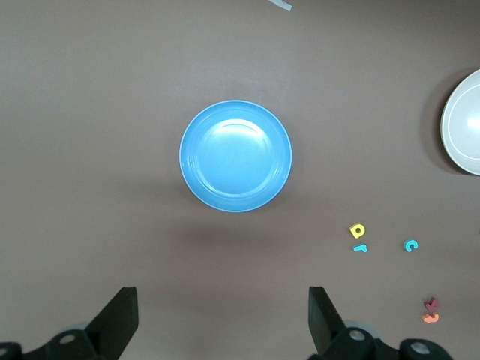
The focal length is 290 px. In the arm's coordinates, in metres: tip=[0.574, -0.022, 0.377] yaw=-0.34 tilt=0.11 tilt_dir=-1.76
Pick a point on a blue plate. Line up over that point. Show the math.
Blue plate: pixel (235, 148)
Spot straight below the gripper: (233, 176)
Offset right in the image ≈ 0.007 m
Offset up in the image ≈ 0.053 m
Image right, in the arm's axes = (cos(yaw), sin(yaw)) = (cos(-0.34), sin(-0.34)) = (0.943, -0.333)
Image up, in the arm's axes = (-sin(yaw), cos(yaw)) = (0.333, 0.943)
Move = offset right * image right + offset up * image up = 0.007 * (0.943, -0.333) + 0.053 * (0.333, 0.943) = (0.024, 0.048) m
Target = tip + move = (0.574, -0.022) + (0.024, 0.048) = (0.598, 0.026) m
Length of the move = sqrt(0.024^2 + 0.048^2) = 0.054 m
Lined up already (within 0.02 m)? 0.054 >= 0.02, so no
